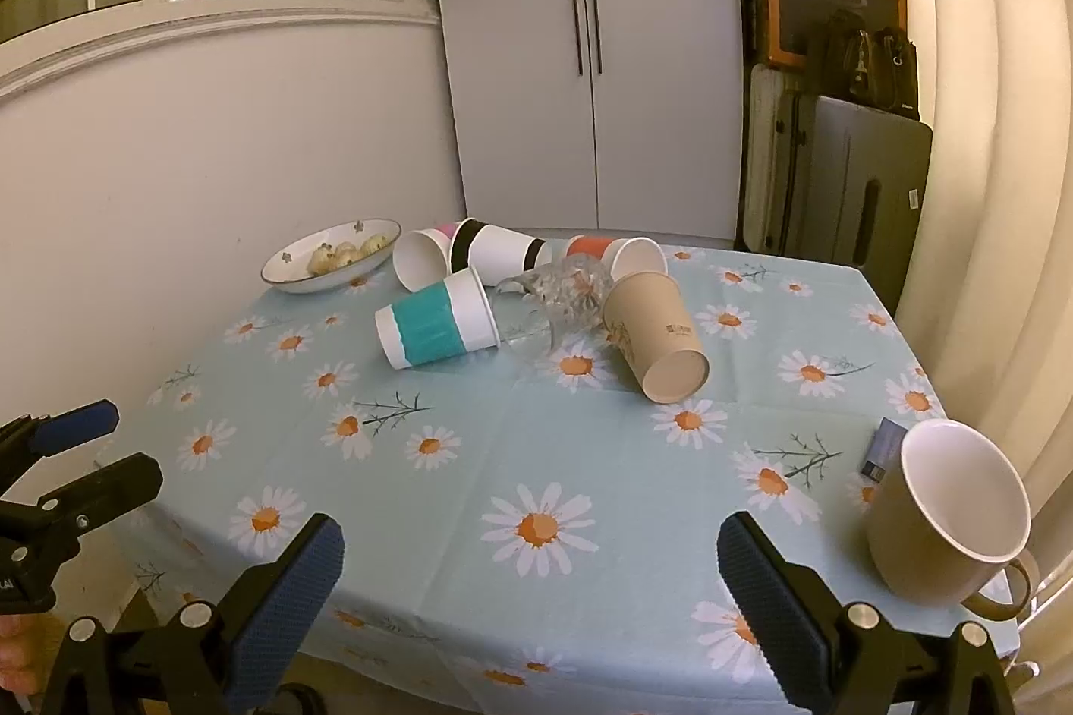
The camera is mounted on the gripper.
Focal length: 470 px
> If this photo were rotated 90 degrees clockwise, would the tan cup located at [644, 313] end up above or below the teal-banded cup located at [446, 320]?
below
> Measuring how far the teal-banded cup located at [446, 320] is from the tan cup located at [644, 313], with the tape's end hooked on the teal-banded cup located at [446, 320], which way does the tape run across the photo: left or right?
right
